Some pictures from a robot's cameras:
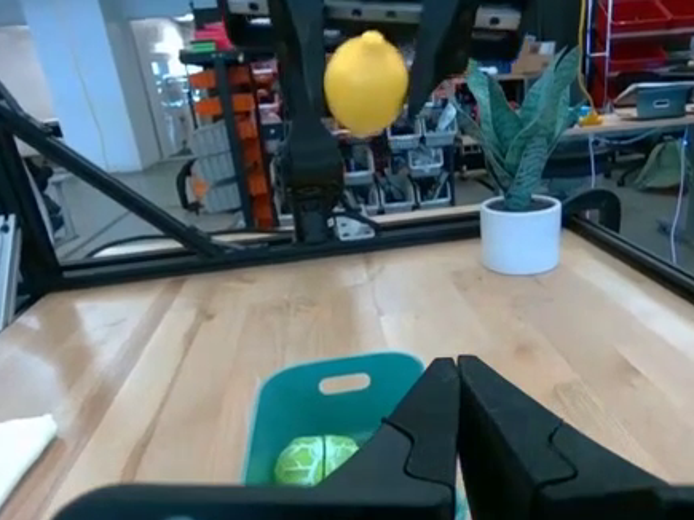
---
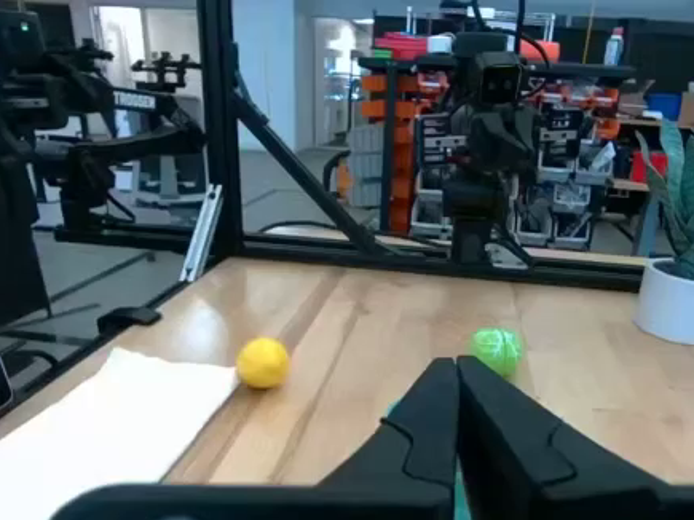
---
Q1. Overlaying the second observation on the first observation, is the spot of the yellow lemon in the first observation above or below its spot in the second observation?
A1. above

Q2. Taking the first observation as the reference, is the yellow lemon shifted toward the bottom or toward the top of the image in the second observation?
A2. toward the bottom

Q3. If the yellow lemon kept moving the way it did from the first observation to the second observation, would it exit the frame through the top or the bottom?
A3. the bottom

